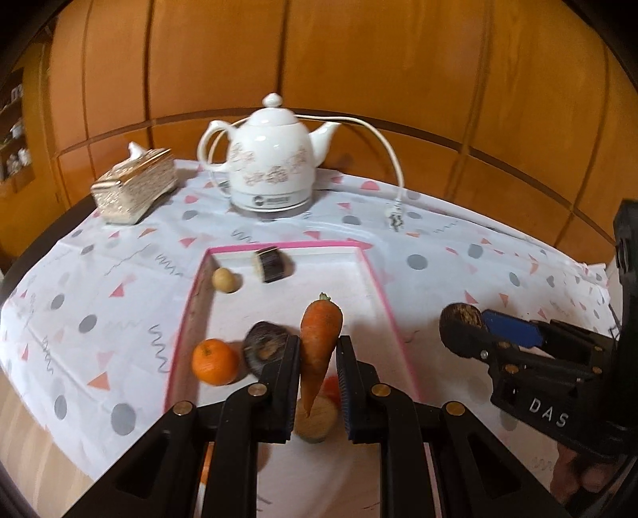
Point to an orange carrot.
(319, 343)
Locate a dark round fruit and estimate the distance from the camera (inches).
(264, 347), 7.2in
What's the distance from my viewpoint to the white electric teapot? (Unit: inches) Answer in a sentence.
It's roughly 12.6in from the lens.
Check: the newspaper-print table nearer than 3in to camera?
I don't see the newspaper-print table anywhere in the frame.
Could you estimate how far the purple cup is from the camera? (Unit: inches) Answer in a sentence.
I can't answer that: there isn't a purple cup in the photo.
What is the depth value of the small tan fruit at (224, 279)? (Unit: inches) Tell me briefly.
Close to 9.6in.
